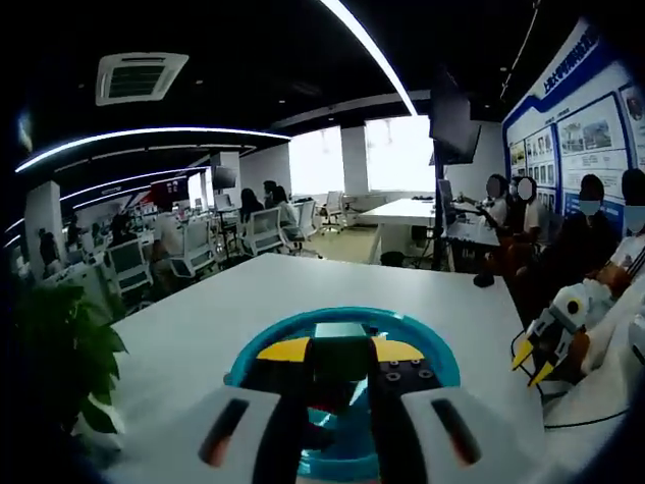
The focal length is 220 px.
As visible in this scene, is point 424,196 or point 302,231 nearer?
point 302,231

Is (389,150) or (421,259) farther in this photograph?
(389,150)

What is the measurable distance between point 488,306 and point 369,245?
3239mm

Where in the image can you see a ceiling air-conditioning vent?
(138, 77)

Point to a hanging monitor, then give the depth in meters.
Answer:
(453, 125), 0.736 meters

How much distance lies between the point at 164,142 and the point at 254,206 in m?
3.576

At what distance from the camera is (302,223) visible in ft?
10.459

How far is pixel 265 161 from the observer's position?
18.681 feet

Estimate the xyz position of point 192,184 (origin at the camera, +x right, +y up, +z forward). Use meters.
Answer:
(-3.752, 1.634, 5.181)

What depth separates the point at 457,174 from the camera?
11.906ft

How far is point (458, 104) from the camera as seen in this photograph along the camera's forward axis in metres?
0.729

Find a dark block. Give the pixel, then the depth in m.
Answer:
[339,367], 0.104 m

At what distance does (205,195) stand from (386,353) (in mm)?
6149

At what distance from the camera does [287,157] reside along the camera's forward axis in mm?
5437

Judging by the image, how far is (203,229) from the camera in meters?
2.318

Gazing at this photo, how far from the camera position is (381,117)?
4.225 metres

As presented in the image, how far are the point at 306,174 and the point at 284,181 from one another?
62.8 cm

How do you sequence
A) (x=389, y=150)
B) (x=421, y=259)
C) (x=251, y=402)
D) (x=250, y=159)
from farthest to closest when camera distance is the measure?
(x=250, y=159), (x=389, y=150), (x=421, y=259), (x=251, y=402)

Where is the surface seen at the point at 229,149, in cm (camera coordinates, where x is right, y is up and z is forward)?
(-262.8, 259.4, 523.4)

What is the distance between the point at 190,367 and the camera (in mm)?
371
